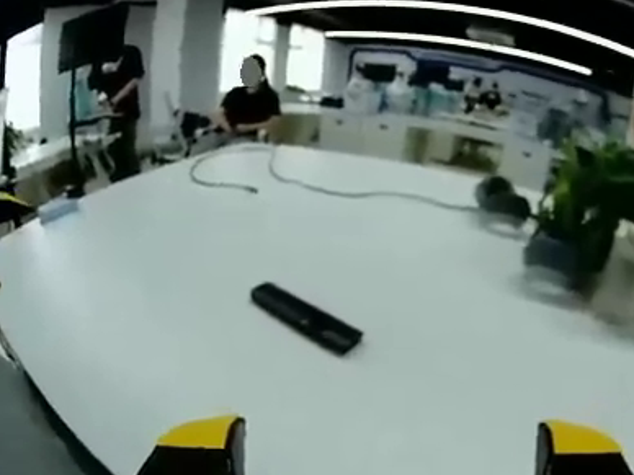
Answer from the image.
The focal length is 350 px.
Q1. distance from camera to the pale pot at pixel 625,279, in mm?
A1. Approx. 323 mm

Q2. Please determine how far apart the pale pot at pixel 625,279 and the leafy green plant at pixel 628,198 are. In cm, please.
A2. Approx. 12.3 cm

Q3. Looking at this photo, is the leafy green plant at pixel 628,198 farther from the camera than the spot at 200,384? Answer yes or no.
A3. Yes

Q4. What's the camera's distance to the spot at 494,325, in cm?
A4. Approx. 36.8 cm

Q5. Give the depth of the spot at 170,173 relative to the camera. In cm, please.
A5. Approx. 97.1 cm

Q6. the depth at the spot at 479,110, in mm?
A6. Approx. 4685 mm

